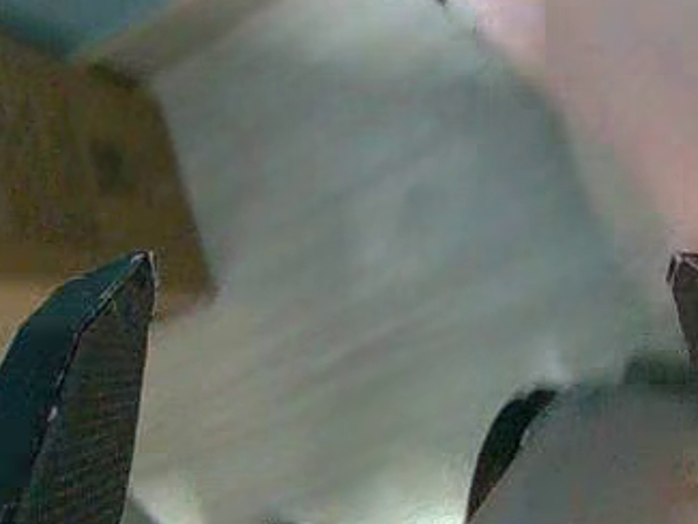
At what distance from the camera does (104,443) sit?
9.0 cm

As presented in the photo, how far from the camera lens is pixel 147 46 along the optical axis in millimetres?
822

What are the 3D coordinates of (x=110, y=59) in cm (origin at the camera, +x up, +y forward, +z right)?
(19.4, 81.4, -22.8)

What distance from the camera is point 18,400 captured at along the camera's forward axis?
0.259 ft

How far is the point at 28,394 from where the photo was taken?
0.261ft

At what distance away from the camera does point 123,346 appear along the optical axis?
9.8 cm

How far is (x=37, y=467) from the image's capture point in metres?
0.074

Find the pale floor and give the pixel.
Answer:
(340,243)

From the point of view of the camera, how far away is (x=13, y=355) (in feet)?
0.273

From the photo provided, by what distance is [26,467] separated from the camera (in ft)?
0.241
